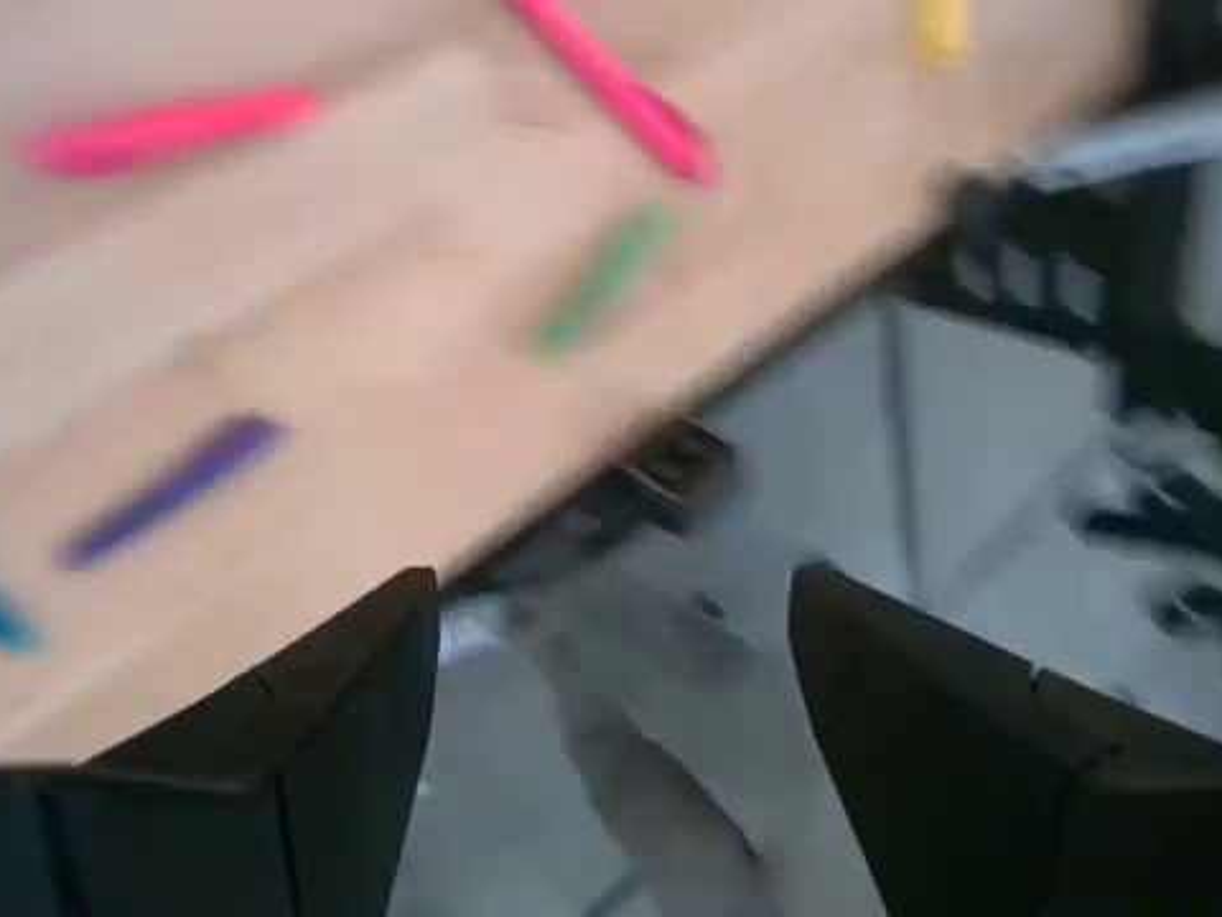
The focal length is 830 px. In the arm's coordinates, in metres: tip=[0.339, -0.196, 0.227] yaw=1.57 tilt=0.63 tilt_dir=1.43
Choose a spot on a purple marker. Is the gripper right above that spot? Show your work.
Purple marker: at (230, 449)
Spot straight below the gripper: (179, 297)
Gap right in the picture ≈ 0.007 m
Gap up in the picture ≈ -0.057 m
Picture right, in the arm's axes = (cos(yaw), sin(yaw)) = (cos(1.57), sin(1.57)) = (0.001, 1.000)
Picture up, in the arm's axes = (-sin(yaw), cos(yaw)) = (-1.000, 0.001)
Move = gap right × picture right + gap up × picture up = 0.007 × (0.001, 1.000) + (-0.057) × (-1.000, 0.001) = (0.057, 0.007) m
New position = tip + move = (0.339, -0.196) + (0.057, 0.007) = (0.396, -0.189) m
Length of the move = √(0.057² + 0.007²) = 0.057 m
Lined up (within 0.02 m)? 0.057 ≥ 0.02, so no
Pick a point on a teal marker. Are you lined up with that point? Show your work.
Teal marker: at (637, 240)
Spot straight below the gripper: (179, 297)
Gap right in the picture ≈ 0.193 m
Gap up in the picture ≈ 0.000 m
Picture right, in the arm's axes = (cos(yaw), sin(yaw)) = (cos(1.57), sin(1.57)) = (0.001, 1.000)
Picture up, in the arm's axes = (-sin(yaw), cos(yaw)) = (-1.000, 0.001)
Move = gap right × picture right + gap up × picture up = 0.193 × (0.001, 1.000) + 0.000 × (-1.000, 0.001) = (0.000, 0.193) m
New position = tip + move = (0.339, -0.196) + (0.000, 0.193) = (0.339, -0.003) m
Length of the move = √(0.000² + 0.193²) = 0.193 m
Lined up (within 0.02 m)? 0.193 ≥ 0.02, so no
